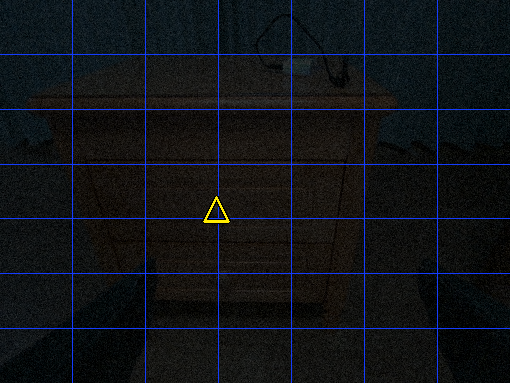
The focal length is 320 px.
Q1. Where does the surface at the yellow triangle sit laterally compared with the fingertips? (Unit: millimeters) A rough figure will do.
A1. left: 67

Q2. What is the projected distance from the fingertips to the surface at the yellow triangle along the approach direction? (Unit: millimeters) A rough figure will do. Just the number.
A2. 319

